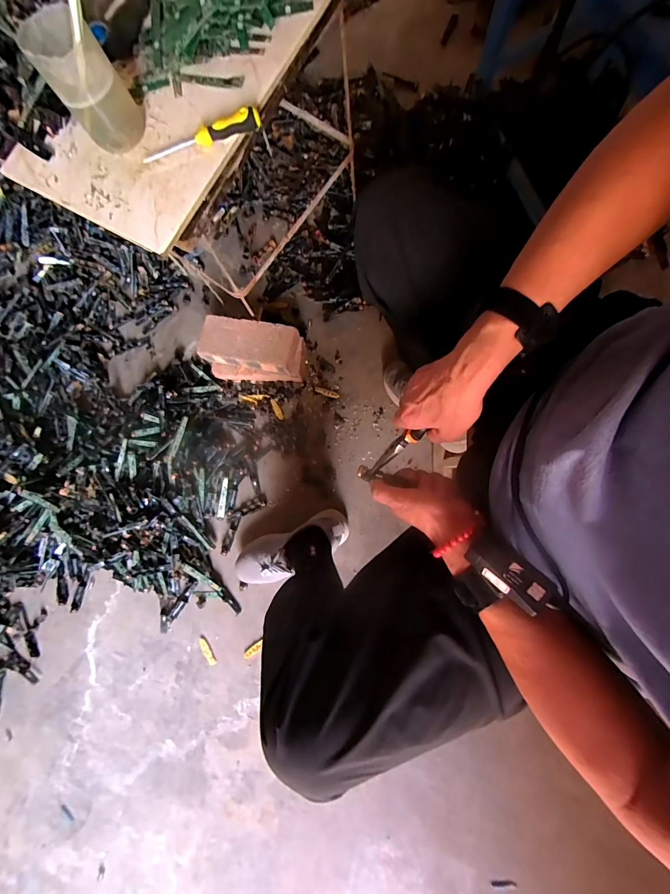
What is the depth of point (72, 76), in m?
0.39
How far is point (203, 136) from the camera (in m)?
0.45
